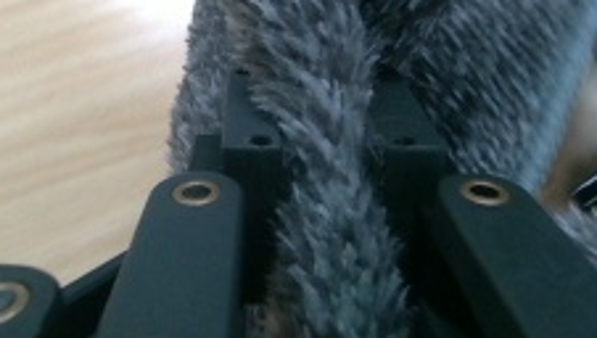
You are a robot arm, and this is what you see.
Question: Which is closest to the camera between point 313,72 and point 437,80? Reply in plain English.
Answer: In the comparison between point 313,72 and point 437,80, the closer to the camera is point 313,72.

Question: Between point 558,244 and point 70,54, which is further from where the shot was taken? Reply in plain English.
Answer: Seen from the camera, of point 70,54 and point 558,244 the further one is point 70,54.

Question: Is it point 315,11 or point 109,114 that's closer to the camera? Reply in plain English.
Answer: Between point 315,11 and point 109,114, the one that comes first in depth is point 315,11.

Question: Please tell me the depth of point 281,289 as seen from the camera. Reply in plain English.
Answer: The estimated depth of point 281,289 from the camera is 83 mm.

